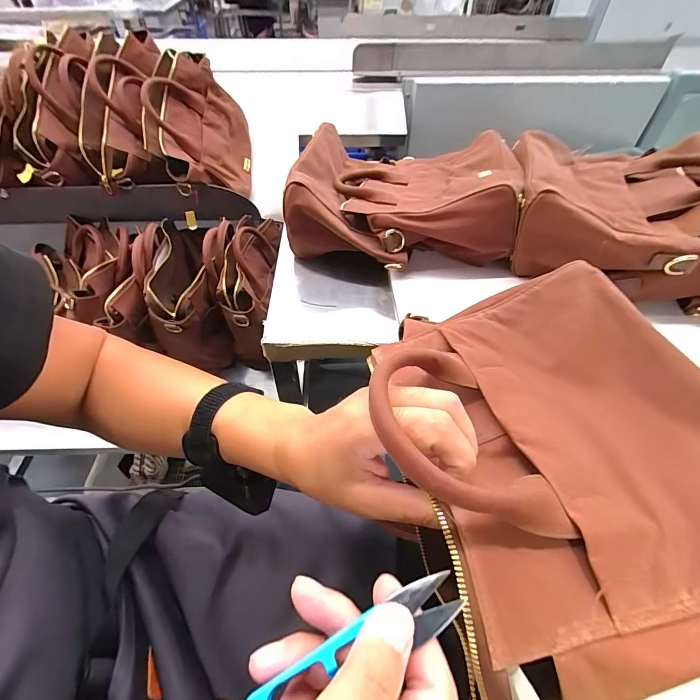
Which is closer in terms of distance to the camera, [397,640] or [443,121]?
[397,640]

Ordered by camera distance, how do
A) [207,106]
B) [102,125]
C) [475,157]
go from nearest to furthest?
[475,157], [102,125], [207,106]

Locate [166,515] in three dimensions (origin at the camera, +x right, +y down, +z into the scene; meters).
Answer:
(-0.192, 0.173, 0.373)

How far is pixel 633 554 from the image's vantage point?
190mm

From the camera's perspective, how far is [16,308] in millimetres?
243

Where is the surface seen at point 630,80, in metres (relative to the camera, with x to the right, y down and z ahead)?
(0.711, -0.683, 0.907)

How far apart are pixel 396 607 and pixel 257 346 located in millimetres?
614

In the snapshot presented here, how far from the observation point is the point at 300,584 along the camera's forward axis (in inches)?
6.79

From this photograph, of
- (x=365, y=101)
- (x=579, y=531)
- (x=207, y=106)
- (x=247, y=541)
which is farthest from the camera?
(x=365, y=101)

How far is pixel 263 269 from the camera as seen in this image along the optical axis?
0.733 metres

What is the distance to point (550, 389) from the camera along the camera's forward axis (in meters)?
0.274

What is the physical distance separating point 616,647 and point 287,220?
483 millimetres

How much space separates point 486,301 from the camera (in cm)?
32.9

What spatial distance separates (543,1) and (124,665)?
9.162 feet

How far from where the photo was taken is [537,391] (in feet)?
0.898

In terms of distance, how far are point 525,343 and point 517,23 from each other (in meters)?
1.541

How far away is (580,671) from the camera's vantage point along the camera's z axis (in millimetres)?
168

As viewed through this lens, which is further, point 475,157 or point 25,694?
point 475,157

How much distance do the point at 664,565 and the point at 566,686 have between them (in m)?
0.081

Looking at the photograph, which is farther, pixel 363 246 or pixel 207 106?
pixel 207 106

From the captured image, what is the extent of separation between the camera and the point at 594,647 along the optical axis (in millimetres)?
170

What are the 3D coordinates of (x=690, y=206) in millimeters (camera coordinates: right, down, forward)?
(396, -167, 416)

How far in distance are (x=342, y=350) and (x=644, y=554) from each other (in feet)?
1.031
